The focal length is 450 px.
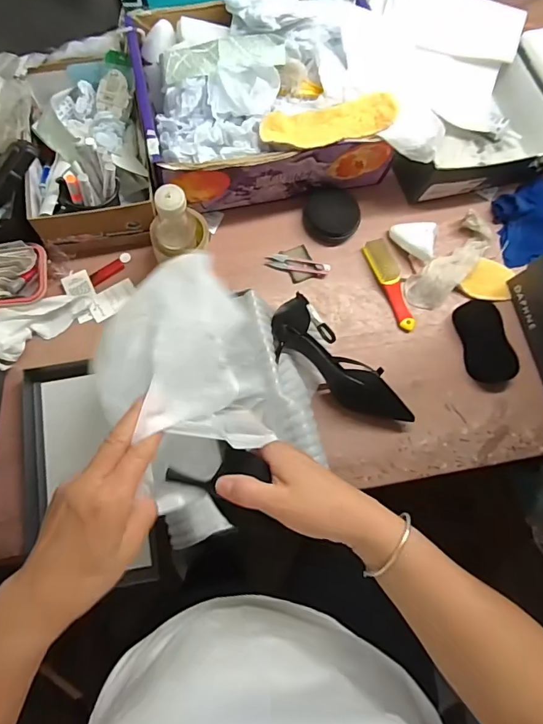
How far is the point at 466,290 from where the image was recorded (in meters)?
0.754

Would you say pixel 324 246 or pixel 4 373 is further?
pixel 324 246

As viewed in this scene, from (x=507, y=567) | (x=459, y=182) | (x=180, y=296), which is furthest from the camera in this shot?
(x=507, y=567)

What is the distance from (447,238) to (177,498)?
0.659m

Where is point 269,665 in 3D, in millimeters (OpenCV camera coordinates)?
(-5, 223, 363)

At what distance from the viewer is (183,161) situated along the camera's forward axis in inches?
24.17

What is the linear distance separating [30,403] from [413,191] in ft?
2.325

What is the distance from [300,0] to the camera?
67.2 centimetres

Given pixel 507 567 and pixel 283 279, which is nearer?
pixel 283 279

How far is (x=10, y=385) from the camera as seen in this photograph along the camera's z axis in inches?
24.96

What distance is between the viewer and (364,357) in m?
0.723

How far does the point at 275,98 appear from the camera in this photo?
0.641m

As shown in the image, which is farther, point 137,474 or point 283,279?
point 283,279

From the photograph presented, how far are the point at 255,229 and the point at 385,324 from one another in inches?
10.65

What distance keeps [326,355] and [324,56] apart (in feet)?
1.502

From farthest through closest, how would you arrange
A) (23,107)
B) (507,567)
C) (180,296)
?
(507,567), (23,107), (180,296)

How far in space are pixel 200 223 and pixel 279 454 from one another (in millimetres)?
407

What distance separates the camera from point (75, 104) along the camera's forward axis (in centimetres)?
68.1

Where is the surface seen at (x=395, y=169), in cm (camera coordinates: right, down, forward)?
(21.0, -34.3, 78.5)

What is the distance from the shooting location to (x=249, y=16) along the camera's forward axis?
0.627m

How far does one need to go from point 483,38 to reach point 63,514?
988 mm

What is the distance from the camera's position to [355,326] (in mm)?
737

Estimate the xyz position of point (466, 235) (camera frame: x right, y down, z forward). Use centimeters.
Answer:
(32.8, -22.6, 80.2)
